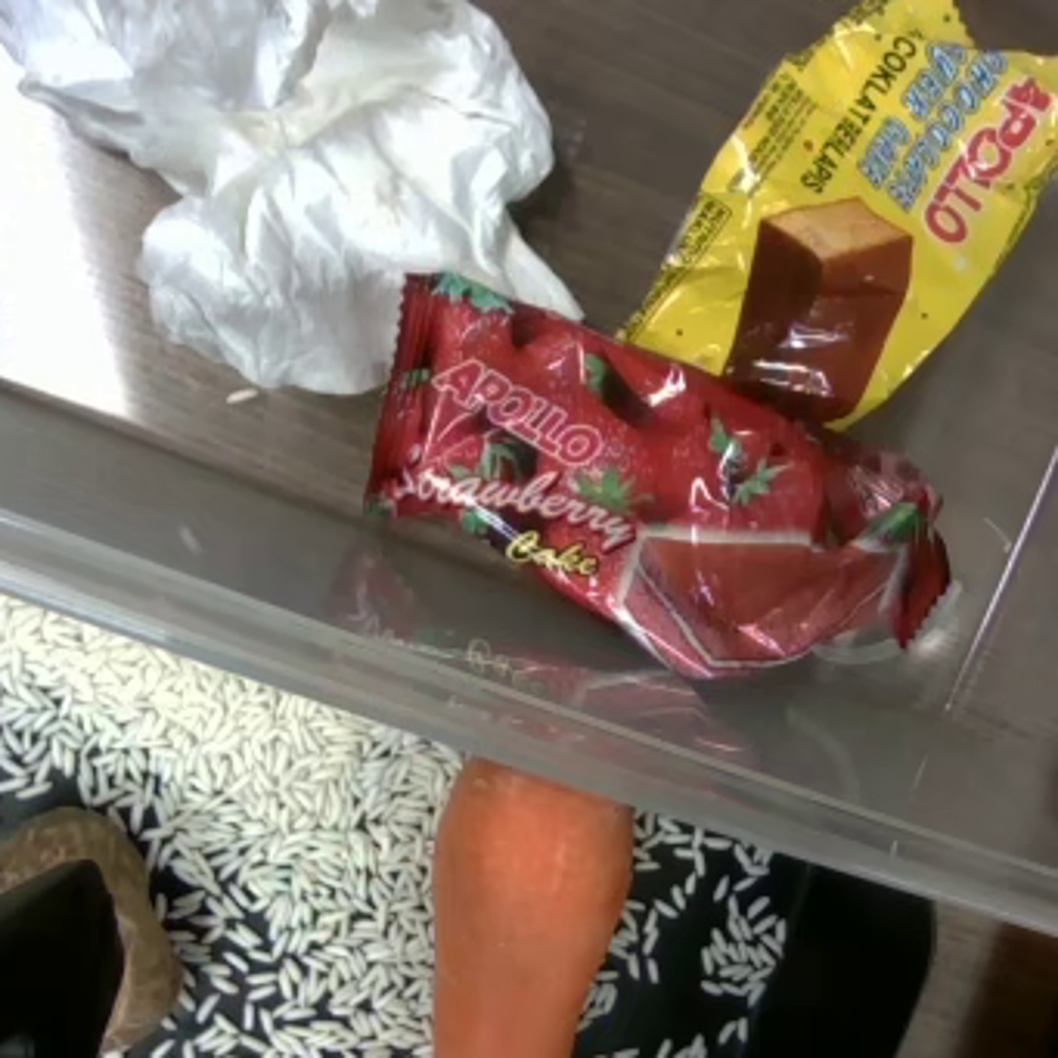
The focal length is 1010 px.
### Which half of the photo should I crop off to remove the yellow wrapper at 898,147, right or left?
right

### If the image were flipped top to bottom before planning, on which side, left or right, would the yellow wrapper at 898,147 appear?
right

